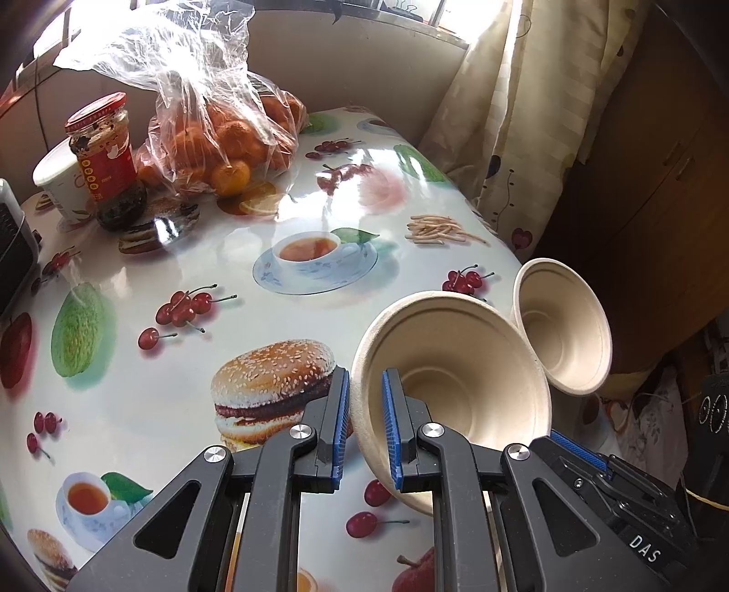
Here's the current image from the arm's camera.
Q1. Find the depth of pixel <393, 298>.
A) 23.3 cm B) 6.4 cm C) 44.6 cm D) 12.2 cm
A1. A

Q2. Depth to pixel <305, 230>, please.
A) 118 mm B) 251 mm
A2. B

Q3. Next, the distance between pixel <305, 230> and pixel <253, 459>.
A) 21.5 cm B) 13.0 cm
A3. A

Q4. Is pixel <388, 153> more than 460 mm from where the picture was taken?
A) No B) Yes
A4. A

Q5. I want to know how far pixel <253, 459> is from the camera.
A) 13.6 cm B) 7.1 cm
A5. B

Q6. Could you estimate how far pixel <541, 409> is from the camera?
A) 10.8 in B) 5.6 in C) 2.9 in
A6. B

